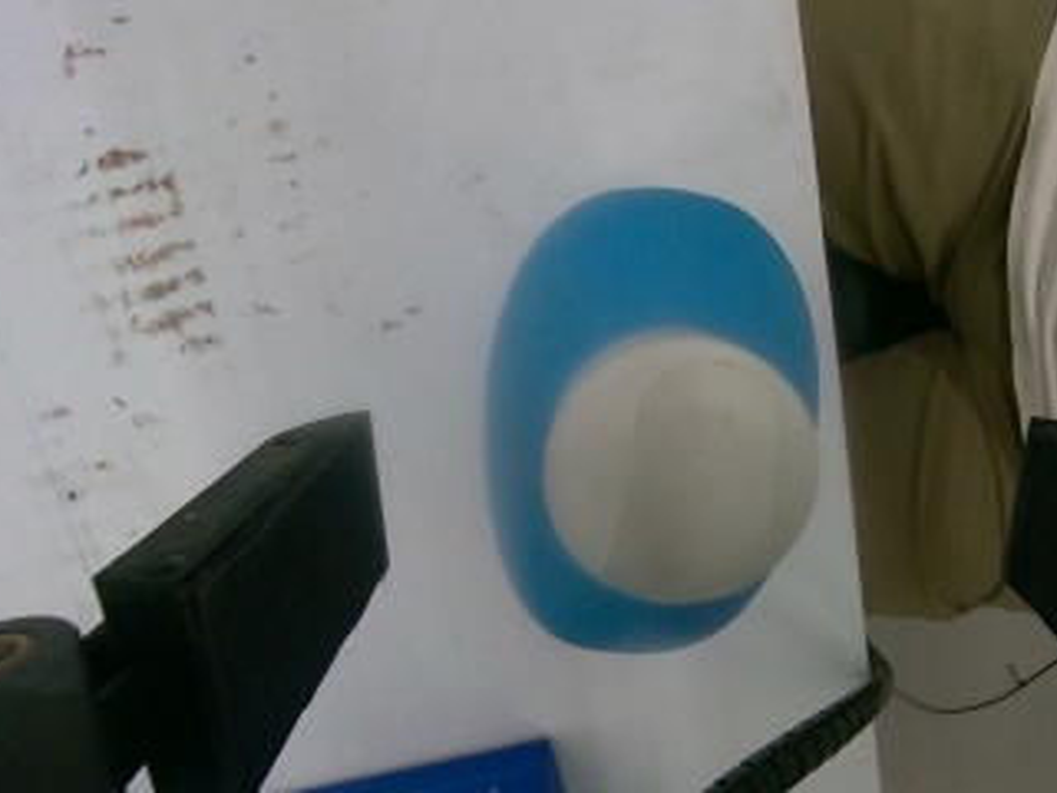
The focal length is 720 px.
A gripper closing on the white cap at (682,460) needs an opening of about 3.1 centimeters.
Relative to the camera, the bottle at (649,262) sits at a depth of 10.1 centimeters.
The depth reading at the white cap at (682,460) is 7.5 centimeters.
